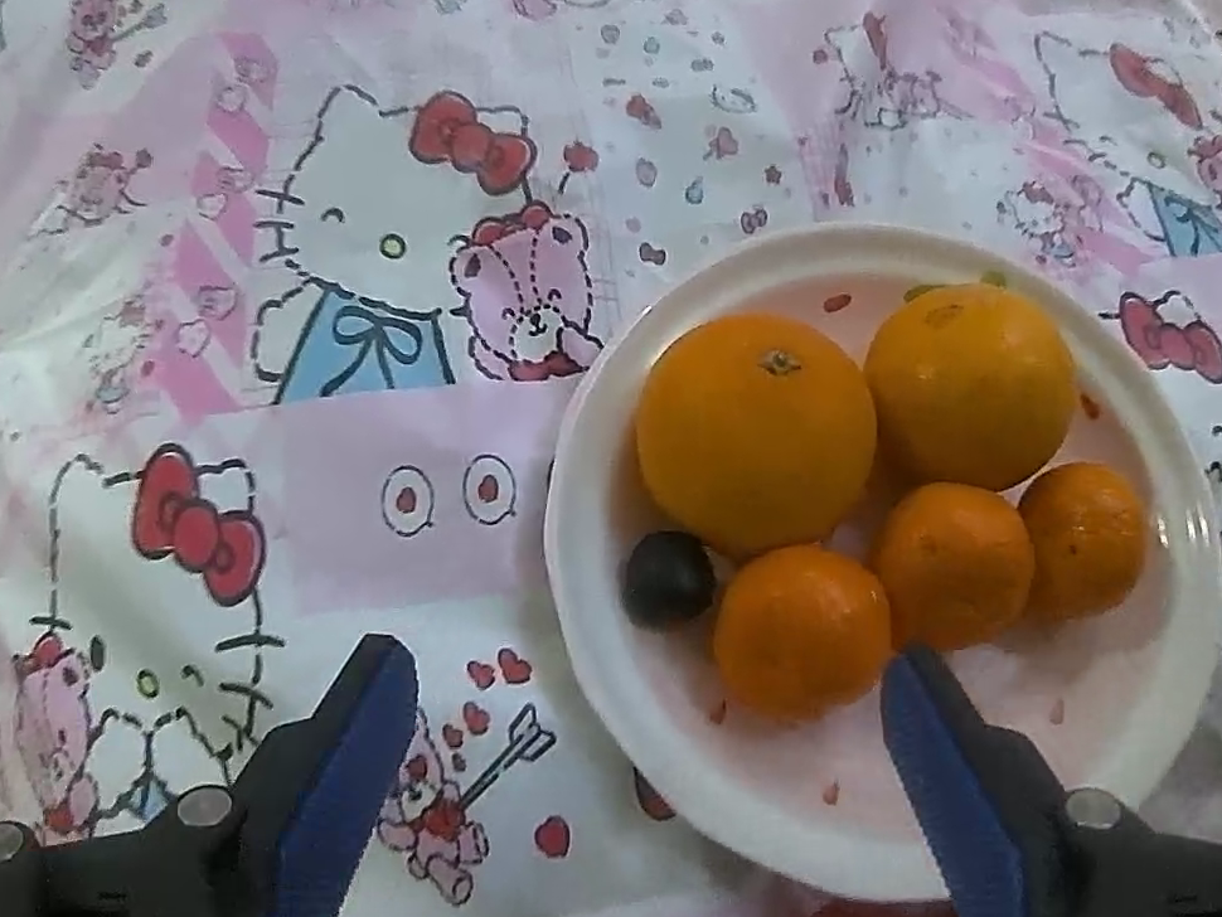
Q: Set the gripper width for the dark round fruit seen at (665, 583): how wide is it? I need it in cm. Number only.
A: 2.3
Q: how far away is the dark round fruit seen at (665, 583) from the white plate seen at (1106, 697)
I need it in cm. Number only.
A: 13.2
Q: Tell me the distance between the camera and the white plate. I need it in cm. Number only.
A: 18.5
